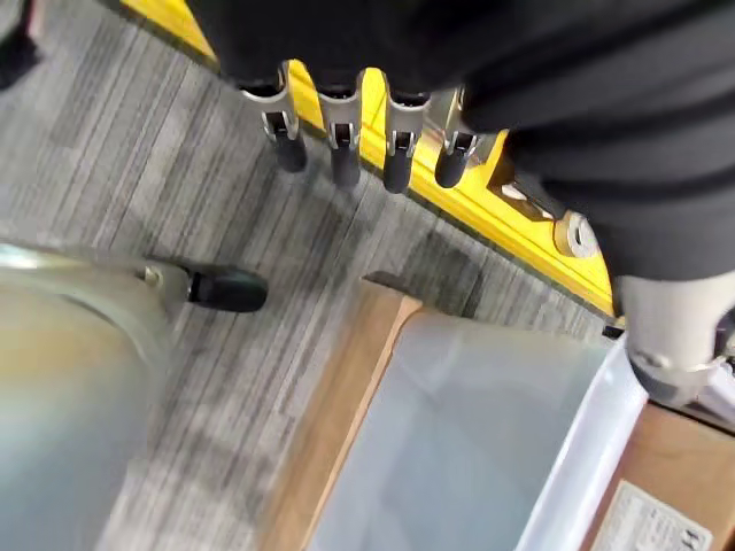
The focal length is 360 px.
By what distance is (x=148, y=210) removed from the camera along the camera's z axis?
55.4 cm

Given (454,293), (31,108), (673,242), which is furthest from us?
(454,293)

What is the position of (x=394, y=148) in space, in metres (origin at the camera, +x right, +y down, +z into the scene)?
(0.008, -0.062, 0.149)

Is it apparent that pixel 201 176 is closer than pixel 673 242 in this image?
No

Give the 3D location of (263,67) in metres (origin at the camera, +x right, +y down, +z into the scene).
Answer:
(-0.024, -0.049, 0.076)

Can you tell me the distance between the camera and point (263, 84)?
8.7 cm

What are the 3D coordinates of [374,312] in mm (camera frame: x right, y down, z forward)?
(0, 33, 678)

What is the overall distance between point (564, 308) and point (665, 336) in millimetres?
887

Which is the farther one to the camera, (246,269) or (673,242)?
(246,269)

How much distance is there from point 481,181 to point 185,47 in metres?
0.495

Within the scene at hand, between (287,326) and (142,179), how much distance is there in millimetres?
322

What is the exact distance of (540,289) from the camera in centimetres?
83.0

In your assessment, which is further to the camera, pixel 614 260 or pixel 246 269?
pixel 246 269

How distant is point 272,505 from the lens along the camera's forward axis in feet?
2.210

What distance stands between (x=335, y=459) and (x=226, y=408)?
0.697 ft

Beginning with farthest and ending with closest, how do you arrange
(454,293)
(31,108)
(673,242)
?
(454,293) > (31,108) > (673,242)

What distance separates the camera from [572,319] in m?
0.874

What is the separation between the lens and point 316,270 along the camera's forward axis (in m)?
0.644

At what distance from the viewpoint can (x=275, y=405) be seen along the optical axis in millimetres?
652

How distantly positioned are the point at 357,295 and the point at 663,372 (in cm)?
60.5

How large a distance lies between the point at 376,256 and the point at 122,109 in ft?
1.487

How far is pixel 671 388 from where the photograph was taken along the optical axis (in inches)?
3.25

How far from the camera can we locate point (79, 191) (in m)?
0.524
